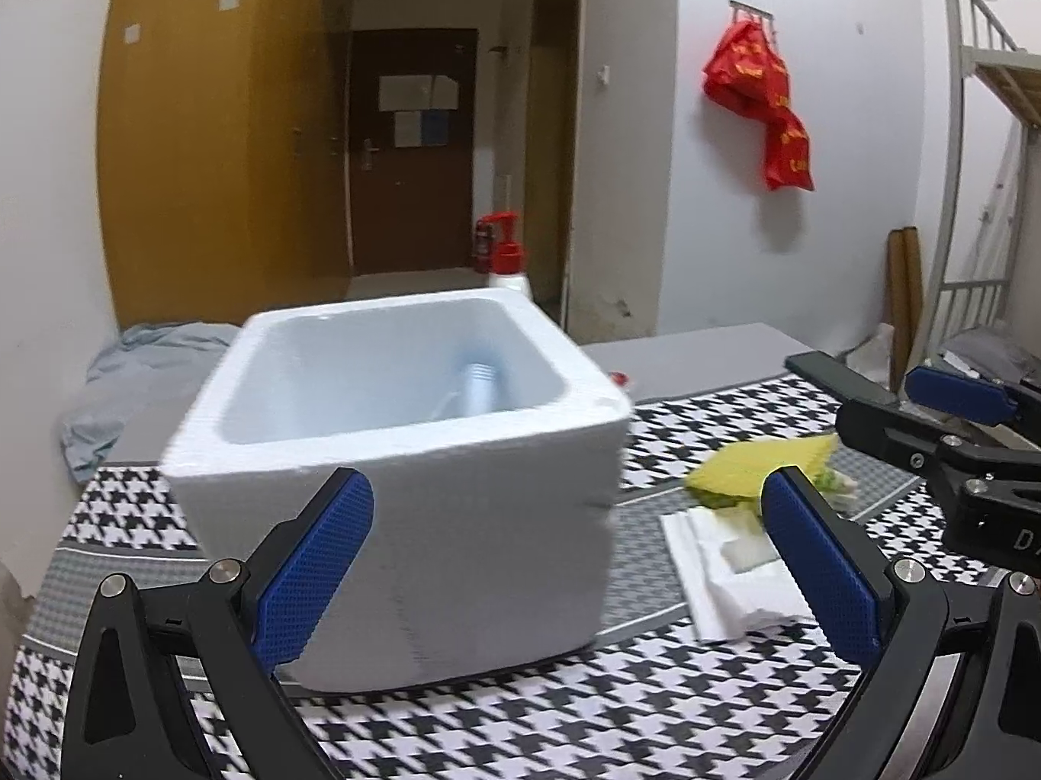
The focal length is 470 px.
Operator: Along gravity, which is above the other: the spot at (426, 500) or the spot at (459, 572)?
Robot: the spot at (426, 500)
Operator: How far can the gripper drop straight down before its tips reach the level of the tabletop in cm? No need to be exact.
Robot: approx. 17 cm
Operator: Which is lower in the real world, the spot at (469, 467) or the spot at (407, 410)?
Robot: the spot at (407, 410)
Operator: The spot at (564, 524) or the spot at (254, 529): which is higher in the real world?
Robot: the spot at (254, 529)
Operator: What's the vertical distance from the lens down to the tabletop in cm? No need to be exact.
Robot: approx. 25 cm
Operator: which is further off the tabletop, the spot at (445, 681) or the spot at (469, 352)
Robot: the spot at (469, 352)
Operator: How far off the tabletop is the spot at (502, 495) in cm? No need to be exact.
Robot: approx. 14 cm
